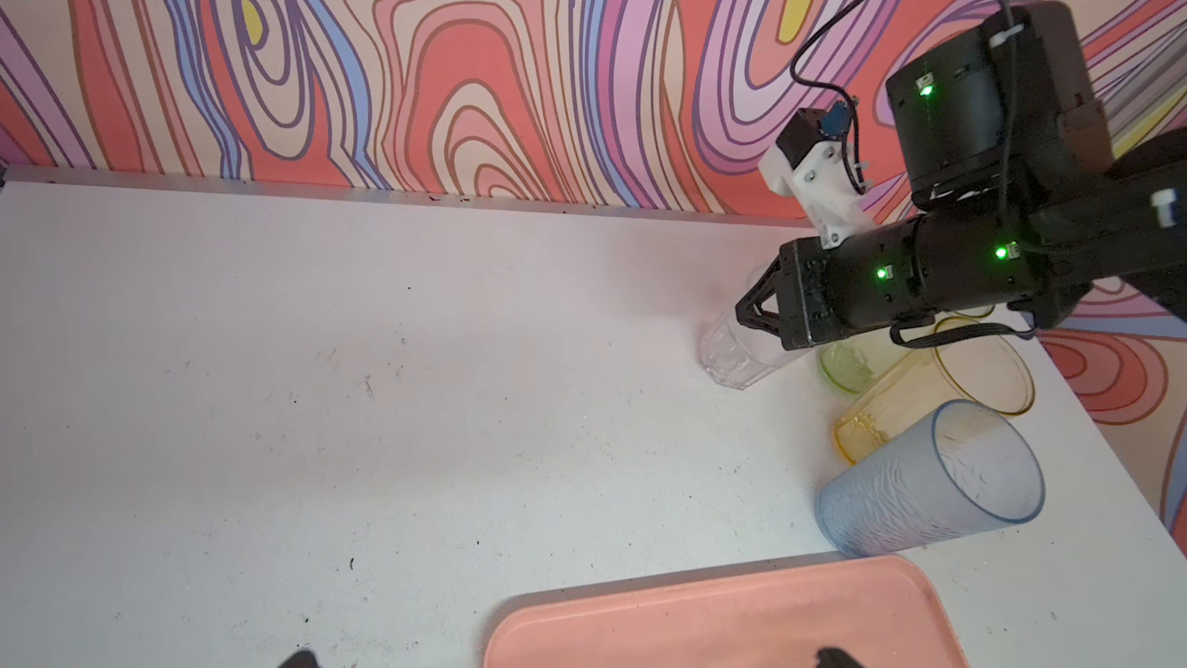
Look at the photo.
Check whether the width of the ribbed blue-grey plastic tumbler @ (929, 474) is under 42 millimetres. True or false?
False
